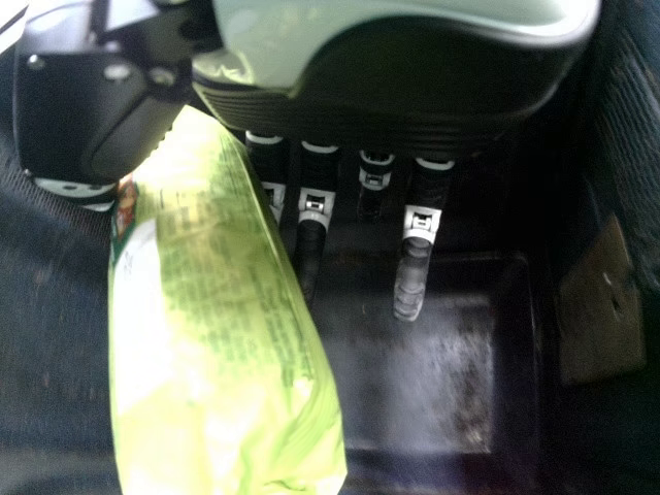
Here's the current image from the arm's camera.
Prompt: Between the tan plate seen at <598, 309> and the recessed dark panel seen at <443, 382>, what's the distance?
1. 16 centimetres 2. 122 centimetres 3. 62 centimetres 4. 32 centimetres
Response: 1

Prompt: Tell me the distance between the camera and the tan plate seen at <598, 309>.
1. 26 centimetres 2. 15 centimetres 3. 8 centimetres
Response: 2

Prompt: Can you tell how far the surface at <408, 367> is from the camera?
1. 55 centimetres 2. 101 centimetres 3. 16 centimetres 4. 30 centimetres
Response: 4

